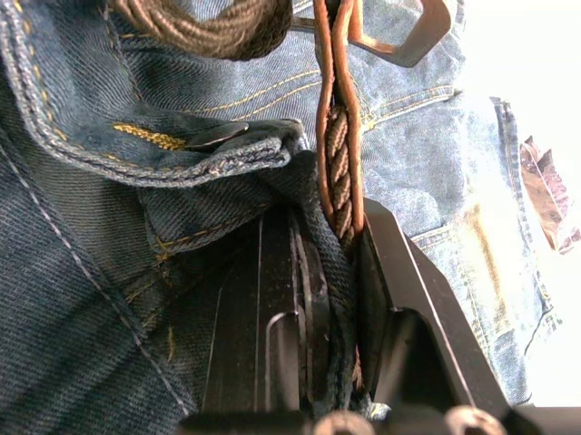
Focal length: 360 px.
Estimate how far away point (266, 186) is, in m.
0.082
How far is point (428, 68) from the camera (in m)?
0.267
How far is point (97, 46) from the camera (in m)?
0.081
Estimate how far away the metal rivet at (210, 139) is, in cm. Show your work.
Physical size ≈ 1.5 cm
Endpoints: (186, 148), (248, 127)
Size in pixels = sqrt((248 - 186)^2 + (148 - 127)^2) = 65 px
Depth = focal length * physical size / size in pixels = 360 * 1.5 / 65 = 8.3 cm
